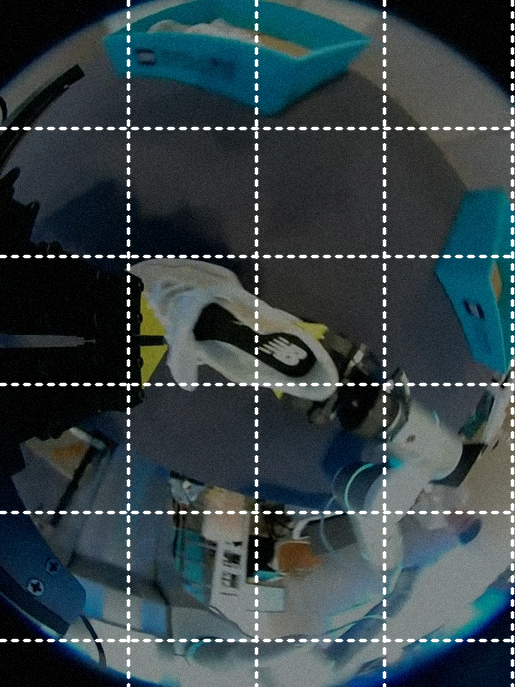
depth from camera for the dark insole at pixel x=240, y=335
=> around 29.6 centimeters
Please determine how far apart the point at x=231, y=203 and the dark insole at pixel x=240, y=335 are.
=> around 18.5 centimeters
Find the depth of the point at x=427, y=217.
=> around 29.9 centimeters
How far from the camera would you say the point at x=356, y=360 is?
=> around 28.5 centimeters
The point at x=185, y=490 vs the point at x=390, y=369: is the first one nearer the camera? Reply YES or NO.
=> NO
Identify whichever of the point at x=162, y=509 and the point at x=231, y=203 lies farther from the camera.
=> the point at x=162, y=509
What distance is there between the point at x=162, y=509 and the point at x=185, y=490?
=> around 42.3 centimeters
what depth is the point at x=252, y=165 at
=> around 25.4 centimeters
